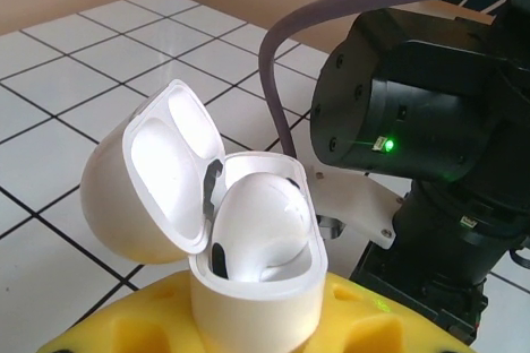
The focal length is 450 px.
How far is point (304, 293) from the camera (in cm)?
6.2
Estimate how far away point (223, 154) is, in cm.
10.3
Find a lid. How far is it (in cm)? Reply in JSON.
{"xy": [173, 151], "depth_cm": 7.7}
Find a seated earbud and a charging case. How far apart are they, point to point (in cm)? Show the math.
Seated earbud: pixel (262, 227), depth ≈ 6.5 cm
Charging case: pixel (159, 177), depth ≈ 6.6 cm
Difference in the image plane ≈ 1.7 cm
Depth difference = 6.6 - 6.5 = 0.1 cm
Distance = √(difference in the image plane² + depth difference²) = √(1.7² + 0.1²) = 1.7 cm
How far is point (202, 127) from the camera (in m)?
0.100
